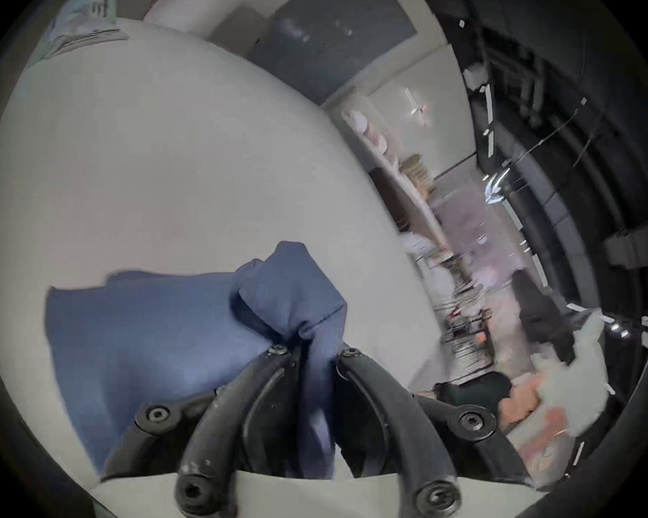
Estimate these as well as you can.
Weighing the spot at (428, 245) against the spot at (463, 180) for camera distance, the nearer is the spot at (428, 245).
When the spot at (224, 118) and the spot at (192, 112) are compared by distance to the camera, the closer is the spot at (192, 112).
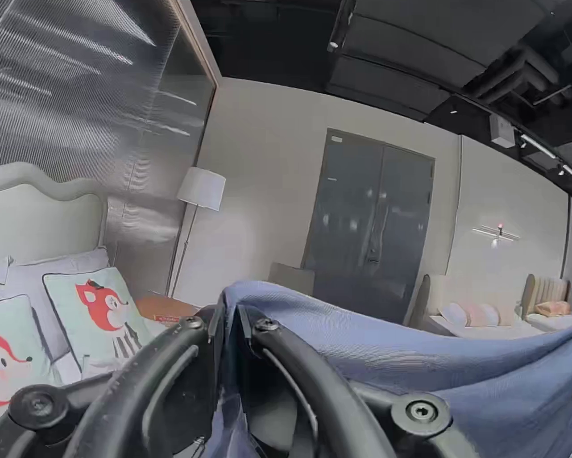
Weighing the spot at (440, 108) against the spot at (192, 197) for camera distance, the nearer is the spot at (192, 197).
When the spot at (88, 170) and the spot at (379, 113) are compared by distance to the camera, the closer is the spot at (88, 170).
